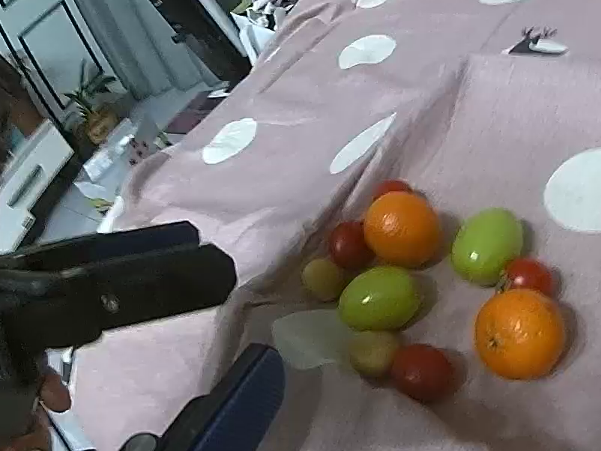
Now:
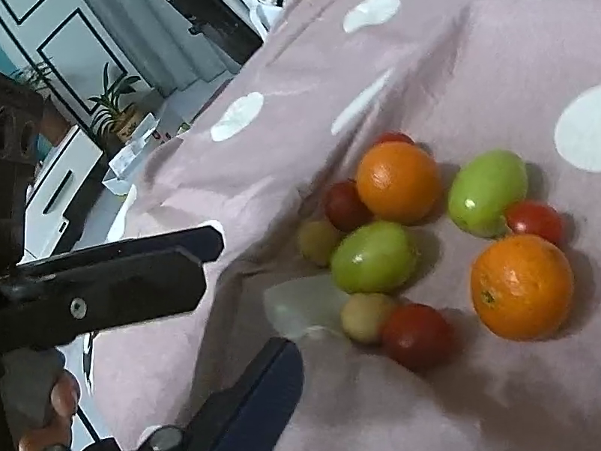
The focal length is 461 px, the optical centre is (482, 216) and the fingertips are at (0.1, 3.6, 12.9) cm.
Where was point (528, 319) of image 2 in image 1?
[527, 362]
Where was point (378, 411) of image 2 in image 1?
[389, 438]
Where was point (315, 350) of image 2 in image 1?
[329, 382]
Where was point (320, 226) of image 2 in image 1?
[324, 263]
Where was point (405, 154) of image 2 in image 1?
[412, 205]
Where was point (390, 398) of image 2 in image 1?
[400, 427]
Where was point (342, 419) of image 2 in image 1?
[355, 445]
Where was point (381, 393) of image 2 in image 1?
[391, 422]
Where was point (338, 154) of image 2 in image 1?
[342, 195]
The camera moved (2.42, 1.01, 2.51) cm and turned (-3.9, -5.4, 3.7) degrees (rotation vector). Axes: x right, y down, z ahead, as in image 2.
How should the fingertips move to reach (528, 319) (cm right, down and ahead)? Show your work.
Match in image 1: (527, 362)
Lens distortion: small
Corrected for the turn = (527, 362) rotated by (3.9, 5.4, -3.7) degrees = (578, 325)
Disparity in x = 578 - 528 = 50 px
Pixels from centre = 578 - 482 = 96 px
Depth = (focal length · move right - pixels from centre · move ahead) / disparity = (461 · 2.42 - 96 · 2.51) / 50 = (1115.62 - 240.96) / 50 = 874.66 / 50 = 17.5 cm
Right of the camera = (x - centre x) · depth / focal length = (528 - 482) · 17.5 / 461 = 1.7 cm
Down from the camera = (y - centre y) · depth / focal length = (319 - 216) · 17.5 / 461 = 3.9 cm
From the fingertips = (right, down, depth) - fingertips = (1.7, 3.9, 17.5) - (0.1, 3.6, 12.9) = (1.6, 0.3, 4.6) cm
Between the fingers? no
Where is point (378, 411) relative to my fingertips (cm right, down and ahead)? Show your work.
Match in image 1: (389, 438)
Lens distortion: noticeable, but triangulation still works here
Corrected for the turn = (389, 438) rotated by (3.9, 5.4, -3.7) degrees = (448, 402)
Disparity in x = 448 - 378 = 70 px
Pixels from centre = 448 - 482 = -34 px
Depth = (focal length · move right - pixels from centre · move ahead) / disparity = (461 · 2.42 - (-34) · 2.51) / 70 = (1115.62 - (-85.34)) / 70 = 1200.96 / 70 = 17.2 cm
Right of the camera ≈ -4.3 cm
Down from the camera ≈ 8.0 cm
From the fingertips = (right, down, depth) - fingertips = (-4.3, 8.0, 17.2) - (0.1, 3.6, 12.9) = (-4.4, 4.4, 4.3) cm
Between the fingers? no
